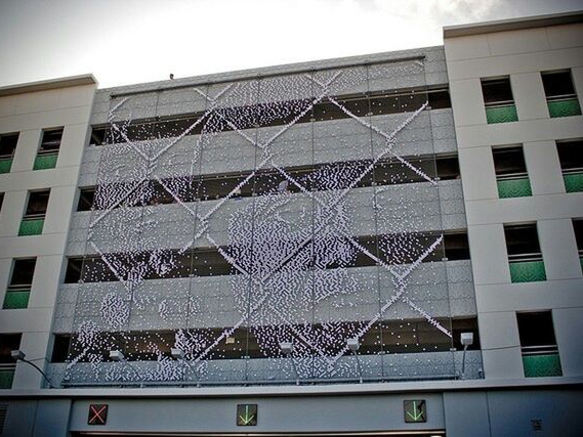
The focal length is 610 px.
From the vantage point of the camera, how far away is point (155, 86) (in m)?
19.2

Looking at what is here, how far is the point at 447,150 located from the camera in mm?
16276

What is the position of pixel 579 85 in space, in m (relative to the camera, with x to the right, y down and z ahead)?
(7.56, -3.50, 15.93)

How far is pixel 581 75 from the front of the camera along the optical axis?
1607 cm

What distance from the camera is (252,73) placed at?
18622 millimetres

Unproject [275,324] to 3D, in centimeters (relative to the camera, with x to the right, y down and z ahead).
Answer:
(-41, 266, 1516)

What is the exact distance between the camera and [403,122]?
16.8 m

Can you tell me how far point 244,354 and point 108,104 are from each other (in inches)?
371

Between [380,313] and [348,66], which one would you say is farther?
[348,66]

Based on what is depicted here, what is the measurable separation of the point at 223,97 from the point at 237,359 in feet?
26.3

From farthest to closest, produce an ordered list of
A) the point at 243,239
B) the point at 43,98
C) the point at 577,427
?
the point at 43,98, the point at 243,239, the point at 577,427

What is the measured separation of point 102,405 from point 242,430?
360 centimetres

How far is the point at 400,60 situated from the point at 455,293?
7.11 metres

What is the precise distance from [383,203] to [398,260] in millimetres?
1618

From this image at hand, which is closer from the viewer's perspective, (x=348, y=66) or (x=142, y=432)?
(x=142, y=432)

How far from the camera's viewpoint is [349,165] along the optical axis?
16567 mm

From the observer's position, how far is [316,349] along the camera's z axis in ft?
48.2

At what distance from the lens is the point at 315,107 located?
58.8 feet

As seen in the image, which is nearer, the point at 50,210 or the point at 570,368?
the point at 570,368

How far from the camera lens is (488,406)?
1310 cm

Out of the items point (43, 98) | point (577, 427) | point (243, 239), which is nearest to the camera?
point (577, 427)

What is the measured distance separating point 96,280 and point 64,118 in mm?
5804

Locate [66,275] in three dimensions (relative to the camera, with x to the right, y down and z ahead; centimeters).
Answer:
(-646, 164, 1736)
